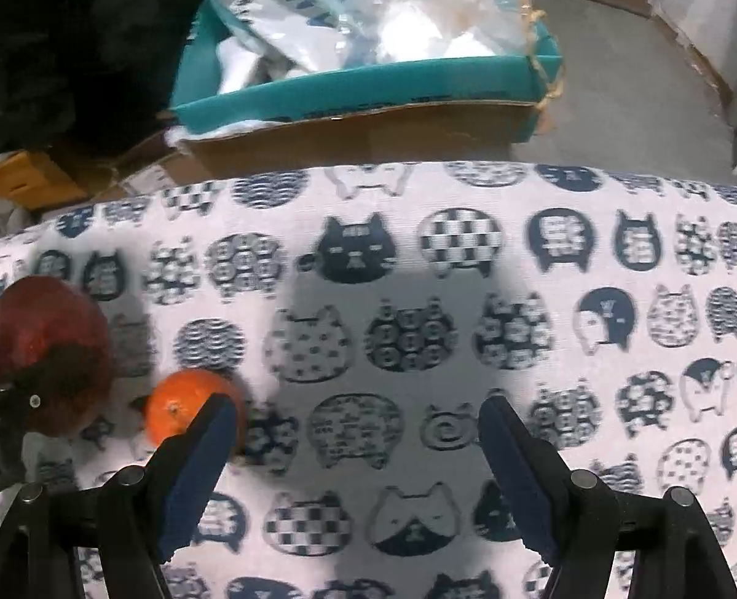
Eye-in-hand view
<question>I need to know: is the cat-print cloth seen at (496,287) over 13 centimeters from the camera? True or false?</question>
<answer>true</answer>
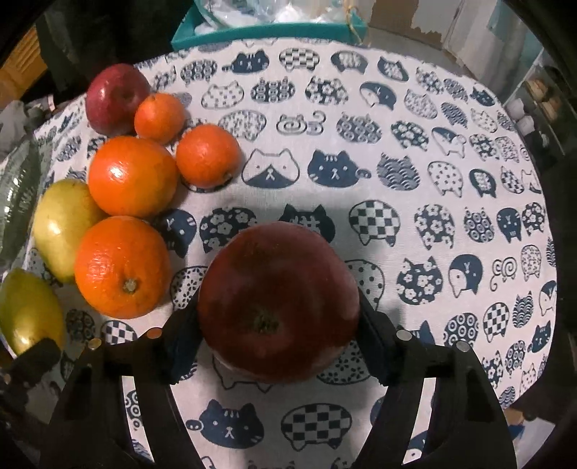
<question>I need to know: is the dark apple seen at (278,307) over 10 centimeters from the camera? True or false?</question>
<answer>false</answer>
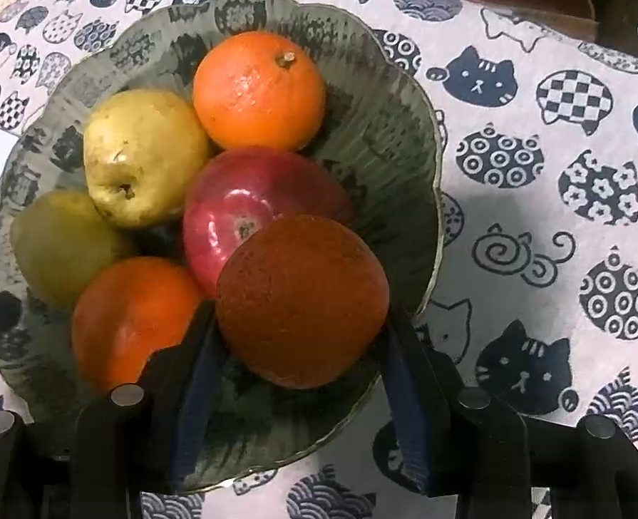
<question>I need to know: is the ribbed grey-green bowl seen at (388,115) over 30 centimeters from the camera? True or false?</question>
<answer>false</answer>
